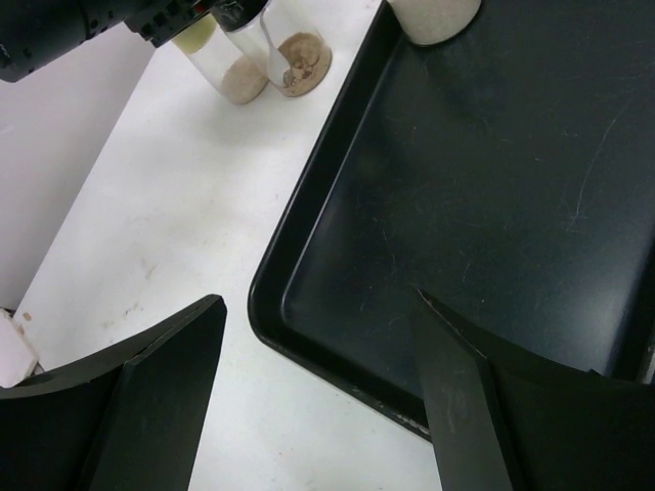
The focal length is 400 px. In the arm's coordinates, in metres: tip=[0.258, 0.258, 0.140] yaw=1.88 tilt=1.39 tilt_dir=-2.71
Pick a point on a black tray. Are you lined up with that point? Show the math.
Black tray: pixel (478, 173)
Where the gripper would land if lowered vertically: (430, 358)
Offset right in the image ≈ 0.049 m
Offset up in the image ≈ 0.113 m
Image right, in the arm's axes = (cos(yaw), sin(yaw)) = (cos(1.88), sin(1.88)) = (-0.304, 0.953)
Image up, in the arm's axes = (-sin(yaw), cos(yaw)) = (-0.953, -0.304)
Move = offset right × image right + offset up × image up = 0.049 × (-0.304, 0.953) + 0.113 × (-0.953, -0.304) = (-0.123, 0.012) m
New position = tip + move = (0.258, 0.258) + (-0.123, 0.012) = (0.135, 0.270) m
Length of the move = √((-0.123)² + 0.012²) = 0.124 m
Lined up (within 0.02 m)? 0.124 ≥ 0.02, so no
